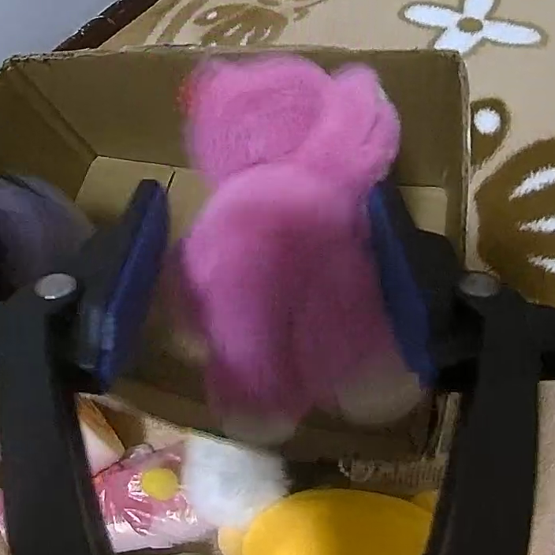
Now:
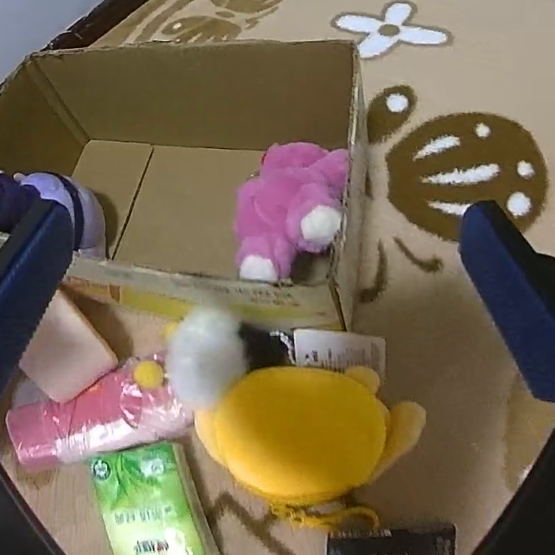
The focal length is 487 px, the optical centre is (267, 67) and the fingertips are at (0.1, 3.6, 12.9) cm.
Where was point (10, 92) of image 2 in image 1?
out of view
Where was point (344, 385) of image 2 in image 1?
[407, 511]
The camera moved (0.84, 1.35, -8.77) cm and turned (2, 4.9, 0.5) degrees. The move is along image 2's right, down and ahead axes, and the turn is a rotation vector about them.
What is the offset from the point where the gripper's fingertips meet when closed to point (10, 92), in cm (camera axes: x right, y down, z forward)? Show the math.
In image 1: out of view, so can't triangulate
Estimated depth ≈ 31.5 cm
Right of the camera ≈ -18.4 cm
Down from the camera ≈ 1.8 cm
Offset = (right, down, depth) − fingertips = (-18.4, 1.8, 31.5) − (0.1, 3.6, 12.9) = (-18.5, -1.8, 18.6) cm
Between the fingers? no
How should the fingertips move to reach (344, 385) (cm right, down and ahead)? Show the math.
In image 1: (407, 511)
Lens distortion: too large to triangulate
Estimated depth ≈ 19.8 cm
Right of the camera ≈ 3.7 cm
Down from the camera ≈ 15.5 cm
Offset = (right, down, depth) − fingertips = (3.7, 15.5, 19.8) − (0.1, 3.6, 12.9) = (3.6, 11.9, 6.9) cm
Between the fingers? no
